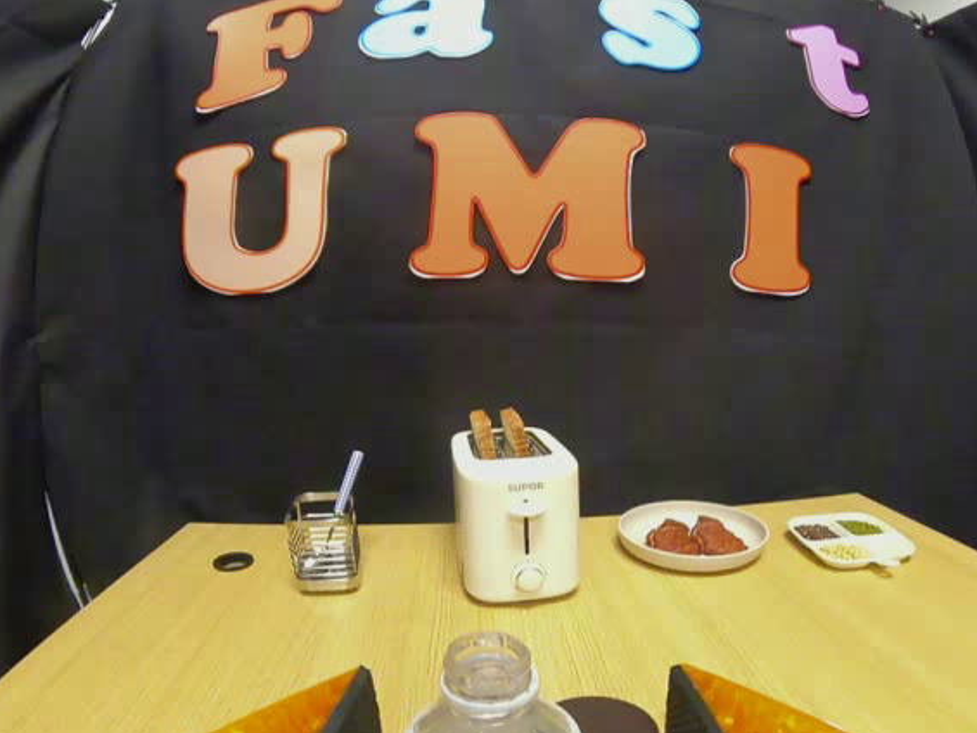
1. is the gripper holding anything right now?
no, nothing between the jaws
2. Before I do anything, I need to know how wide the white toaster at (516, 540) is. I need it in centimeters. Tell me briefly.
10.7cm or so.
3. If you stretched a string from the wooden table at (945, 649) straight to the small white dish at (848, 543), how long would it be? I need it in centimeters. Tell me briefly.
About 24.2cm, straight-line.
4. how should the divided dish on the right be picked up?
keep it level so nothing spills
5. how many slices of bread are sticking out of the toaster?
there are two slices sticking out.
